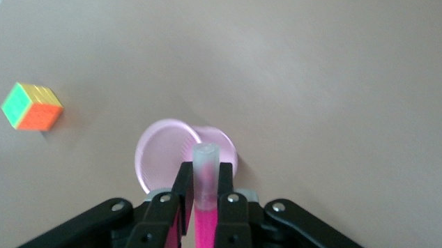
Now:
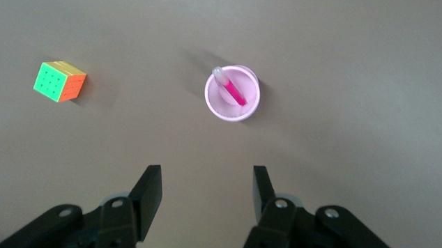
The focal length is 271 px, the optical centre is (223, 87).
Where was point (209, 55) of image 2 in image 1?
[185, 112]
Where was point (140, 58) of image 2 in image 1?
[114, 99]
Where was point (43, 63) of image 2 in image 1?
[17, 83]
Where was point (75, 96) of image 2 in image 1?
[44, 128]
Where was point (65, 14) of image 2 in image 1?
[66, 42]
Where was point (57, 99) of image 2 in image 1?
[15, 125]
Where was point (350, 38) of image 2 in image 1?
[388, 128]
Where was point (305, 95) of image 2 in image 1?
[302, 202]
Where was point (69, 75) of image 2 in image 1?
[36, 101]
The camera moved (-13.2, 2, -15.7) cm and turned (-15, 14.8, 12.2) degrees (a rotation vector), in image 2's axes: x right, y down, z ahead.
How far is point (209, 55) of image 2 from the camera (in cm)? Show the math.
Same point in image 1: (185, 112)
Lens distortion: small
Corrected for the turn = (185, 112) rotated by (15, -14.8, -12.2) degrees = (108, 56)
Disparity in x = 108 - 209 = -101 px
Pixels from centre = 108 - 223 = -115 px
Depth = (focal length × move right - pixels from centre × move ahead) / disparity = (271 × (-13.2) - (-115) × (-15.7)) / (-101) = (-3577.2 - 1805.5) / (-101) = -5382.7 / (-101) = 53.3 cm
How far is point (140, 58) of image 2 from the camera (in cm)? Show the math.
Same point in image 1: (114, 99)
Lens distortion: small
Corrected for the turn = (114, 99) rotated by (15, -14.8, -12.2) degrees = (17, 59)
Disparity in x = 17 - 140 = -123 px
Pixels from centre = 17 - 223 = -206 px
Depth = (focal length × move right - pixels from centre × move ahead) / disparity = (271 × (-13.2) - (-206) × (-15.7)) / (-123) = (-3577.2 - 3234.2) / (-123) = -6811.4 / (-123) = 55.4 cm
